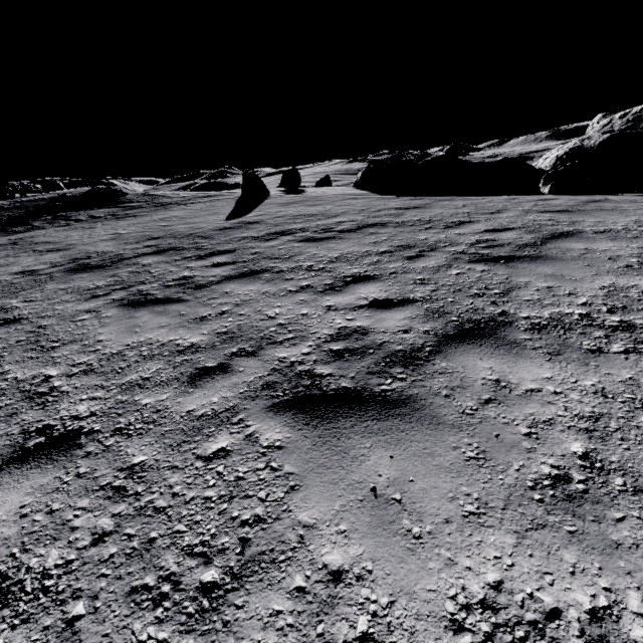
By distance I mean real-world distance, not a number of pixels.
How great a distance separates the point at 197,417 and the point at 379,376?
5.22 feet

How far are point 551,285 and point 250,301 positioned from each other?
4049 millimetres

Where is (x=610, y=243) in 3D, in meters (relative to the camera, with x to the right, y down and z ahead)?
(4.70, -1.27, 5.23)

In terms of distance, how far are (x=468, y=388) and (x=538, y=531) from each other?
3.67 feet

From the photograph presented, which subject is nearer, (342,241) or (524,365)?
(524,365)

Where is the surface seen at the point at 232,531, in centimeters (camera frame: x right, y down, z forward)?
(-50, 117, 179)

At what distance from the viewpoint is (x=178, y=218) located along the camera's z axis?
1365 centimetres

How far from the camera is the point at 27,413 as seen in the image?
3012mm

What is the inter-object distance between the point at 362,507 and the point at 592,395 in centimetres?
192

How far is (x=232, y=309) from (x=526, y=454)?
149 inches

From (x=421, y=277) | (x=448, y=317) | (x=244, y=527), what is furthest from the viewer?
(x=421, y=277)

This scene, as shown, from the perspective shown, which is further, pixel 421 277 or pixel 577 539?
pixel 421 277

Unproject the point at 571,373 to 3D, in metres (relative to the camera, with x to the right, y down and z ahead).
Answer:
(2.03, 0.42, 2.62)

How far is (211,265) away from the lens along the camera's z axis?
22.5 ft

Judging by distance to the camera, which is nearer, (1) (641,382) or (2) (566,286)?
(1) (641,382)

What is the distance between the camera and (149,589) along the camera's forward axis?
62.6 inches

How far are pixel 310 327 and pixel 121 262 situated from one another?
21.8 ft

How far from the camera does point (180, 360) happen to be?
354 cm

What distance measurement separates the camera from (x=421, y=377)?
2.79m

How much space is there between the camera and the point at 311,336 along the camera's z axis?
366cm

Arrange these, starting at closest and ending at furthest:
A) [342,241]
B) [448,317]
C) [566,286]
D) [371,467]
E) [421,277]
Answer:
[371,467]
[448,317]
[566,286]
[421,277]
[342,241]

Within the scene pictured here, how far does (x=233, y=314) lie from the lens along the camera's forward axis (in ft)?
14.6

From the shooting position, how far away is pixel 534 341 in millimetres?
3084
